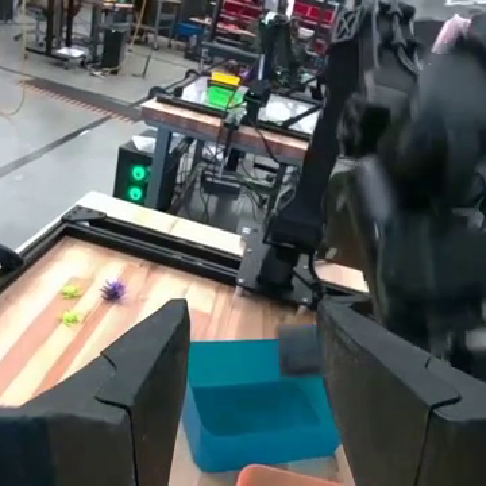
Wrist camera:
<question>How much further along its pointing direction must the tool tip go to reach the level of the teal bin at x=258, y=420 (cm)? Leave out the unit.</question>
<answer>31.1</answer>
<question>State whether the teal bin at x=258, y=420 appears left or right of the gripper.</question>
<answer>right</answer>
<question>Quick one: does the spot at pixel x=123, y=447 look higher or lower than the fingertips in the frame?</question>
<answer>lower</answer>
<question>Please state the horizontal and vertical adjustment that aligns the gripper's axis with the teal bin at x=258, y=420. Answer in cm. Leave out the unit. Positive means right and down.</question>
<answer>[3.6, 30.7]</answer>
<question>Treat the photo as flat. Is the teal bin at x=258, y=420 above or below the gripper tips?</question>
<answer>below</answer>
